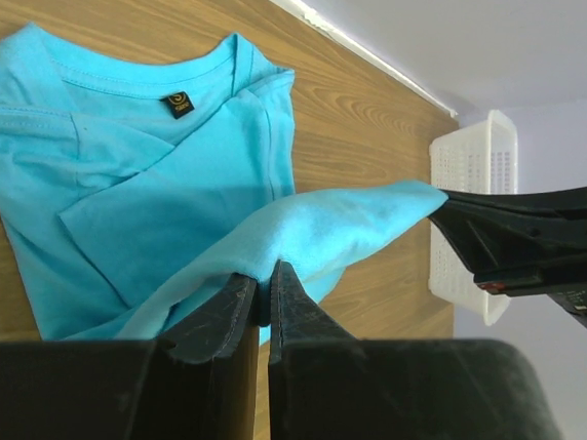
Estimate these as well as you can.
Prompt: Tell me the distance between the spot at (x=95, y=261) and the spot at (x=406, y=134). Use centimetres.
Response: 51.4

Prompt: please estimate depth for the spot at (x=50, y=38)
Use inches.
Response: 8.3

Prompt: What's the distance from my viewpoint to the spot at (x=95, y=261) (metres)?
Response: 0.232

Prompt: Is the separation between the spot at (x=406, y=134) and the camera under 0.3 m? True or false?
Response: false

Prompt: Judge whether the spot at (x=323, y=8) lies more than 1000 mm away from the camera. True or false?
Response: false

